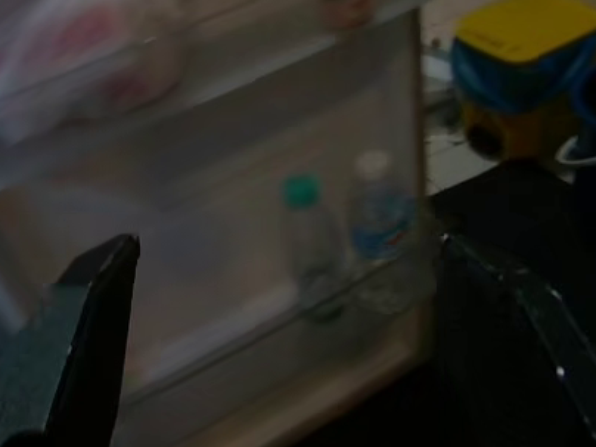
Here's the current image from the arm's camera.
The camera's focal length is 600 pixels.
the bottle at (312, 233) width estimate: 0.04 meters
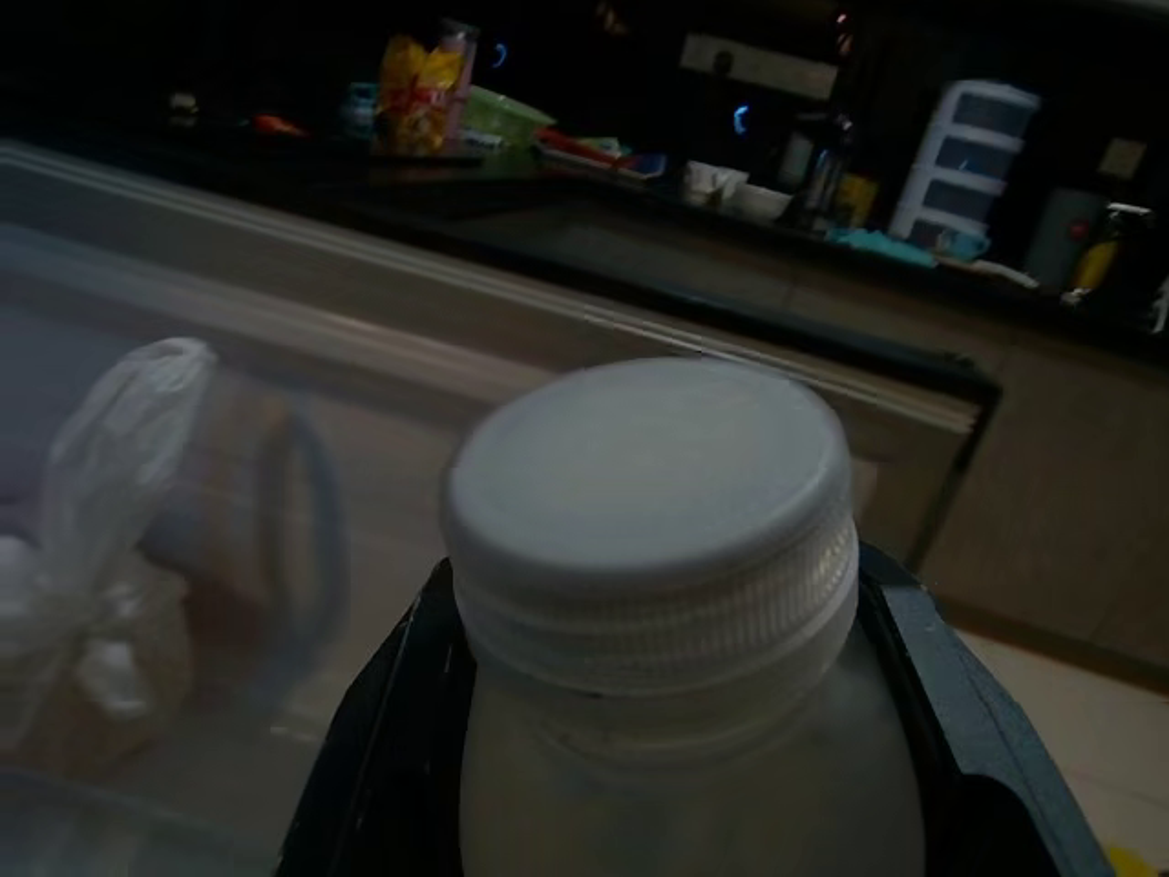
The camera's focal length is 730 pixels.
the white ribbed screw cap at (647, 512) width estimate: 0.04 meters
